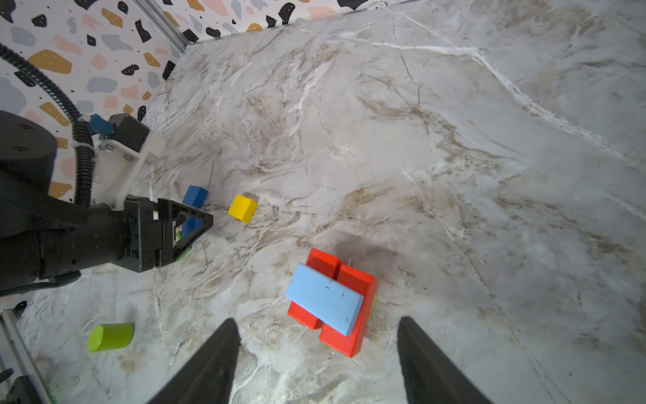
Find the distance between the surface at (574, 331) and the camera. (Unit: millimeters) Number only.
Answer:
164
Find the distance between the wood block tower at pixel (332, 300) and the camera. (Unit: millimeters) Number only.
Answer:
176
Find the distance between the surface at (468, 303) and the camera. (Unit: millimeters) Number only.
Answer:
193
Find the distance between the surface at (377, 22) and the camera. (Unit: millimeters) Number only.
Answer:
372
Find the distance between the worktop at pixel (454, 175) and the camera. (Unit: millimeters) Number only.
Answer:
236
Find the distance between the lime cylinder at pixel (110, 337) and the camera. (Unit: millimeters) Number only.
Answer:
299
